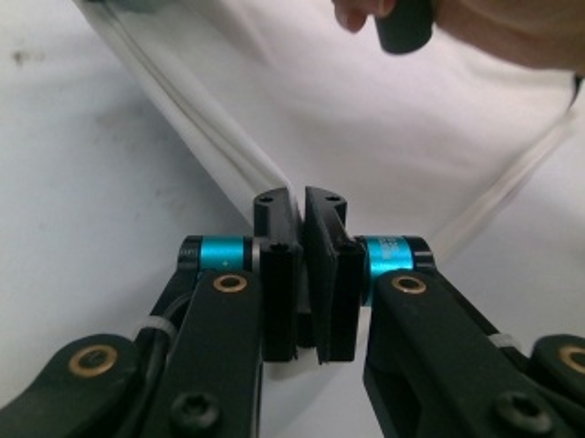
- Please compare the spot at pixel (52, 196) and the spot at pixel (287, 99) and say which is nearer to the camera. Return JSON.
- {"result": "spot at pixel (52, 196)"}
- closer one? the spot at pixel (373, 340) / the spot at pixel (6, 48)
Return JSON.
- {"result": "spot at pixel (373, 340)"}
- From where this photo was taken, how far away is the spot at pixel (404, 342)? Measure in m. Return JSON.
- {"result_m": 0.064}
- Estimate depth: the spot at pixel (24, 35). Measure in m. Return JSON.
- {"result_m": 0.173}
